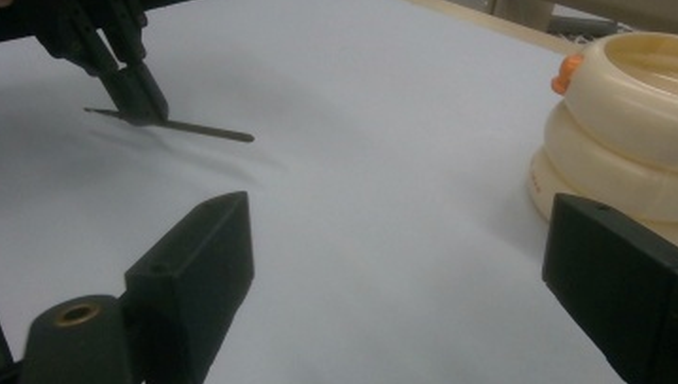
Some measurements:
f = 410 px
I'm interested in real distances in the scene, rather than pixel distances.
Between the spot at pixel (274, 212) and the spot at pixel (199, 371), the distance is 19.0 cm.
A straight line from the spot at pixel (125, 42) to the spot at pixel (643, 184) would be 31.4 cm long.
Looking through the camera, the spot at pixel (578, 339) is about 19.5 cm away.
From the viewpoint of this photo, the spot at pixel (125, 42) is 27.6 cm away.
